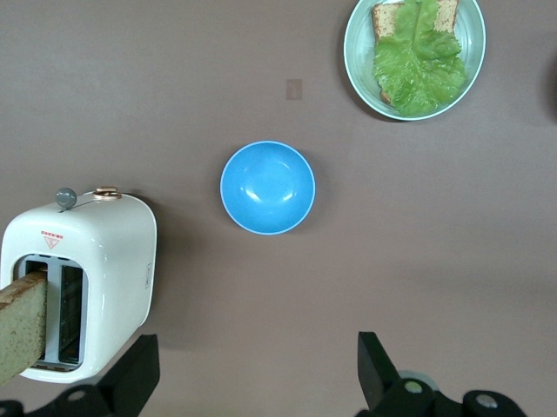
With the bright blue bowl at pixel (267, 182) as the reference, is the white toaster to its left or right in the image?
Left.

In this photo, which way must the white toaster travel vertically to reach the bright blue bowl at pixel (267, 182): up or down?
Up.

